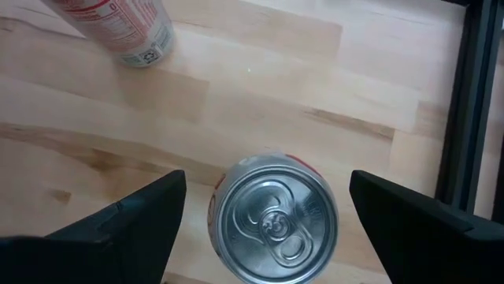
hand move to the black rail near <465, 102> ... 18.4 centimetres right, 0.6 centimetres up, 13.2 centimetres forward.
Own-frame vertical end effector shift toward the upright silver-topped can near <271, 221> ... Down.
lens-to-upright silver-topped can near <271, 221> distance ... 11.1 centimetres.
